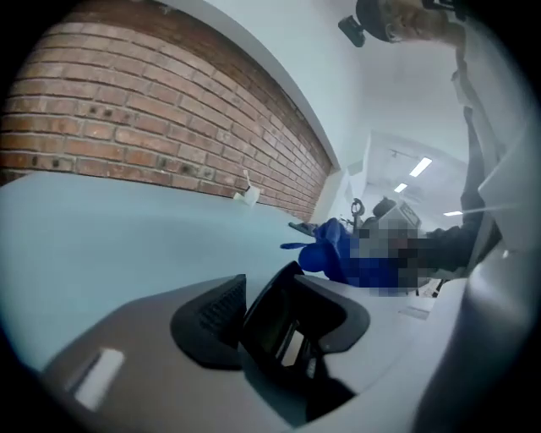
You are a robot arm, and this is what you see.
the spot at <242, 131> vs the spot at <289, 200> farther - The spot at <289, 200>
the spot at <188, 197>-to-spot at <321, 176> depth gap - 99 cm
the spot at <351, 156> depth - 141 cm
depth of the spot at <297, 191> - 114 cm
measured depth of the spot at <341, 190> - 151 cm
distance between the spot at <341, 190> and the spot at <289, 200> - 87 cm
distance the spot at <321, 176> to the spot at <188, 197> - 139 cm
